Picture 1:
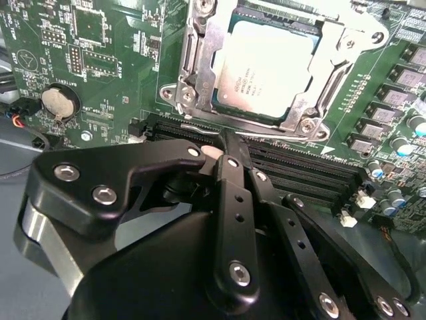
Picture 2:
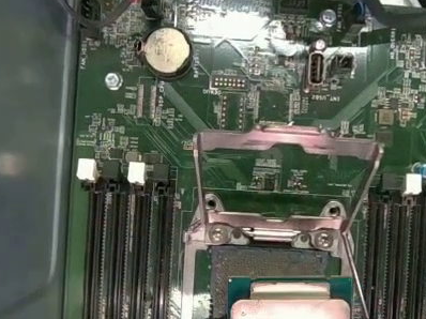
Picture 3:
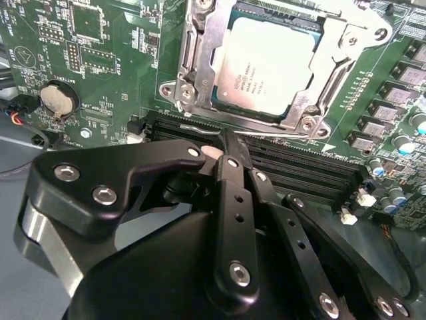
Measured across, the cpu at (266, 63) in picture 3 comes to 4.4 centimetres.
